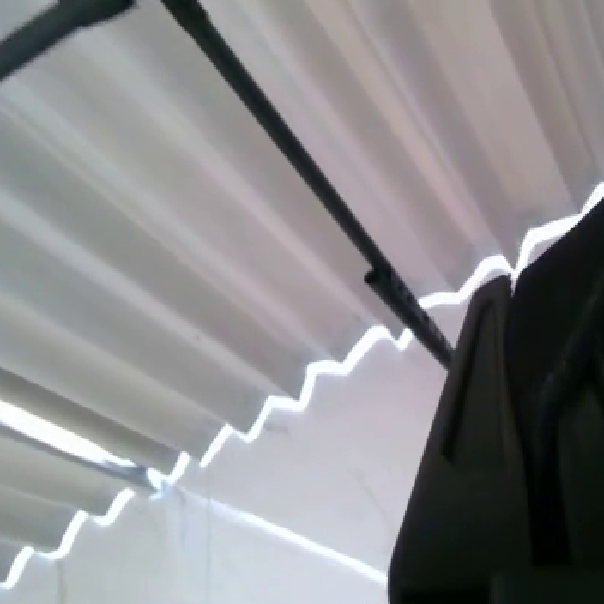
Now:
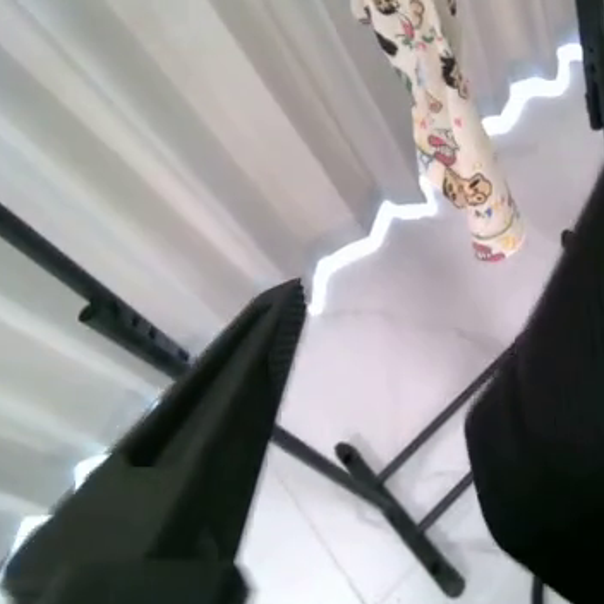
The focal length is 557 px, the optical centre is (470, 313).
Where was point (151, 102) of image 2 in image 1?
[424, 80]
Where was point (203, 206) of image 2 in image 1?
[446, 173]
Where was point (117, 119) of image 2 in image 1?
[395, 94]
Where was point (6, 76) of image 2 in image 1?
[325, 56]
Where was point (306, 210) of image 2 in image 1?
[531, 186]
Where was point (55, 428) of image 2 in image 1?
[303, 334]
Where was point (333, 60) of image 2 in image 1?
[586, 49]
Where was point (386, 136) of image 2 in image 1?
out of view
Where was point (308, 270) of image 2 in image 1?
[521, 240]
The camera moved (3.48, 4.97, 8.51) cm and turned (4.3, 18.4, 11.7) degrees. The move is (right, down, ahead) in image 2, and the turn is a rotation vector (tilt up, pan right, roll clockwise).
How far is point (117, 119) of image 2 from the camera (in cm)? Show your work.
In image 1: (395, 94)
Lens distortion: too large to triangulate
Estimated depth ≈ 96.8 cm
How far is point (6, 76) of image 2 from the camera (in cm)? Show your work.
In image 1: (325, 56)
Lens distortion: too large to triangulate
Estimated depth ≈ 83.7 cm
